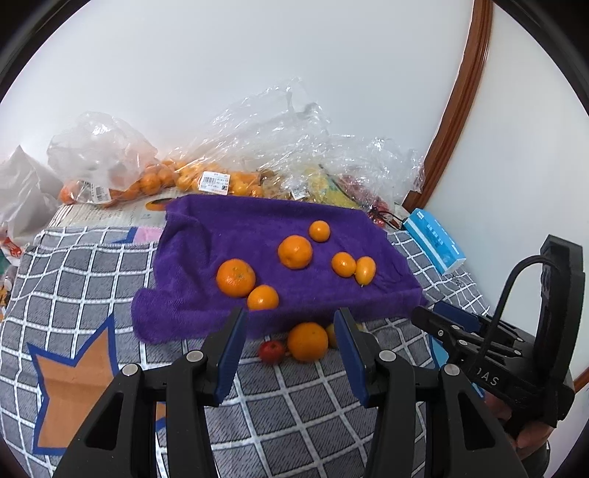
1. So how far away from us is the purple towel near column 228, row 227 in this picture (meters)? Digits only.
0.327
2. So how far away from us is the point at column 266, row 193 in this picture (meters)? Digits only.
0.405
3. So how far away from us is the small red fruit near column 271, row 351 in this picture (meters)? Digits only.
0.195
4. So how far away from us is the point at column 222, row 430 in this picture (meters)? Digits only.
0.136
